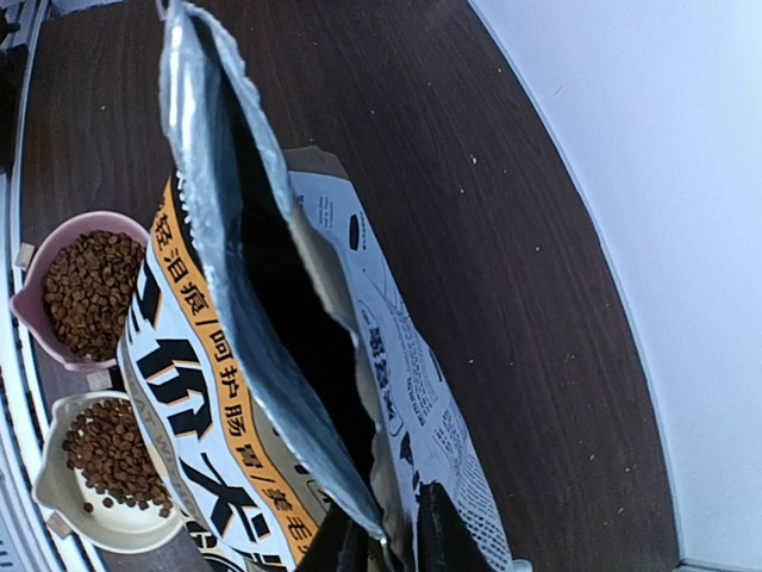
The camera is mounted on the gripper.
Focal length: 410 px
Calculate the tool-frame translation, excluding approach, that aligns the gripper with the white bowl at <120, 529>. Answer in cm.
Aligning the claw with the white bowl at <120, 529> in the end effector's frame takes 21.5 cm to the left and 18.8 cm down.
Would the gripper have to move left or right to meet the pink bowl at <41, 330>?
With respect to the fingers, the pink bowl at <41, 330> is located on the left.
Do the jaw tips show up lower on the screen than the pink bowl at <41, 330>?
Yes.
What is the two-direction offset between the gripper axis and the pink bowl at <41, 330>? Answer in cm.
The in-plane displacement from the gripper axis to the pink bowl at <41, 330> amounts to 27.0 cm to the left and 4.0 cm down.
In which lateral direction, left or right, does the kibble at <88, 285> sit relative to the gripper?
The lateral correction needed for the kibble at <88, 285> is to the left.
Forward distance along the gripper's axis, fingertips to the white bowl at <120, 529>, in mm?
The white bowl at <120, 529> lies ahead of the gripper tips, along the gripper axis, by 72 mm.
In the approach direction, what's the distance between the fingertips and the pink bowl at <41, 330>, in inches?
Ignoring sideways offset, the pink bowl at <41, 330> is ahead of the fingertips along the approach axis by 5.3 in.
